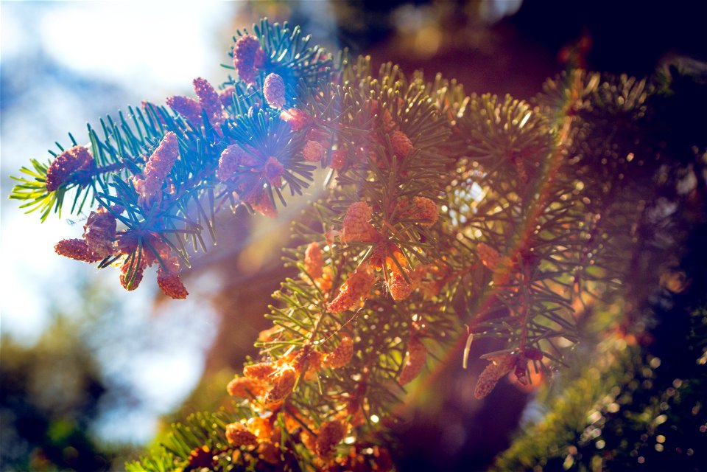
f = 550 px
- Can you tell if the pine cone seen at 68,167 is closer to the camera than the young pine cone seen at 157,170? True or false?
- False.
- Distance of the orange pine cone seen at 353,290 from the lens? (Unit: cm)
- It's roughly 17.6 cm from the lens.
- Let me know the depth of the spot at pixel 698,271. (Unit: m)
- Somewhere near 0.262 m.
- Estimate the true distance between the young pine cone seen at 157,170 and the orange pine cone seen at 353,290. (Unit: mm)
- It's about 72 mm.
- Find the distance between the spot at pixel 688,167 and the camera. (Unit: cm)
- About 27.1 cm.
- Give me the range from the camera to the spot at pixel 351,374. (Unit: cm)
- Roughly 21.7 cm.
